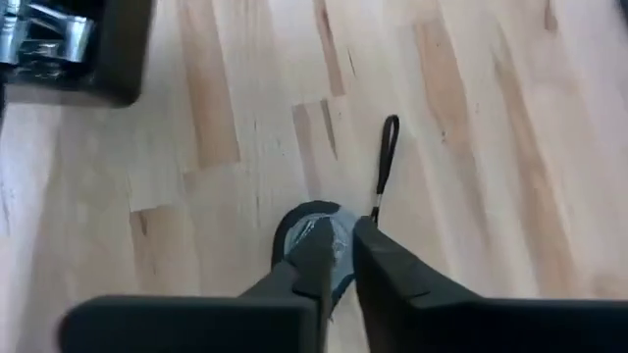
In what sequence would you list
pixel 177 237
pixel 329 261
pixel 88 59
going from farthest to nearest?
pixel 177 237 → pixel 88 59 → pixel 329 261

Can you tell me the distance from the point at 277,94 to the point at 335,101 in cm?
4.5

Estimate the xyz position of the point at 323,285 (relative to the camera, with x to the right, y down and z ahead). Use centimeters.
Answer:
(0.1, 2.1, 6.3)

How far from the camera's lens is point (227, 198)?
9.19 inches

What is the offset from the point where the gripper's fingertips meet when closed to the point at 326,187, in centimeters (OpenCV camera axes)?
(-0.3, -1.3, 12.6)

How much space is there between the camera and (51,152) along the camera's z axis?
9.28 inches

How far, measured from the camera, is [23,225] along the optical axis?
0.229m

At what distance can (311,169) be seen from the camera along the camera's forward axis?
9.31 inches

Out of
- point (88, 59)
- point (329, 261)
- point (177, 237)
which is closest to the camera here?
point (329, 261)

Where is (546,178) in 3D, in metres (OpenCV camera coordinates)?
(0.173, 0.000, 0.237)

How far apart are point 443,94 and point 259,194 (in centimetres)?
15.9

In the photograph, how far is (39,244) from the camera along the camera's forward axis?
22.8 cm

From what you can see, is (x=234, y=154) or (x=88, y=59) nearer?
(x=88, y=59)

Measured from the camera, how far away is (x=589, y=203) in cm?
23.6

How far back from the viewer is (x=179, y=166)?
236mm

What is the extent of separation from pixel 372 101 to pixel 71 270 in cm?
25.3

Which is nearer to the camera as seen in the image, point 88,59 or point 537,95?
point 88,59

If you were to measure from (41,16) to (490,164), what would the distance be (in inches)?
11.80

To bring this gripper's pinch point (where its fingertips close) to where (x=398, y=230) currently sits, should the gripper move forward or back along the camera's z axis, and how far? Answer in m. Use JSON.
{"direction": "forward", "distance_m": 0.122}

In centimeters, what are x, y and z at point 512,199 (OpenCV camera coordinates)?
(14.7, 1.5, 23.5)

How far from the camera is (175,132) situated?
0.239m

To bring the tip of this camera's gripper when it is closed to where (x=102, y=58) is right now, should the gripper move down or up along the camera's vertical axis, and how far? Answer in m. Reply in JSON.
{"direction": "up", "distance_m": 0.083}

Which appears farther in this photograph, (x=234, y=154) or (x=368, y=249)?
(x=234, y=154)

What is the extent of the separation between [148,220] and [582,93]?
344 millimetres

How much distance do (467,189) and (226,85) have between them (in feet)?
0.652

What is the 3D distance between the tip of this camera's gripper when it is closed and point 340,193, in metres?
0.126

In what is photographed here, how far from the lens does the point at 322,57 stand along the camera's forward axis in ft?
0.811
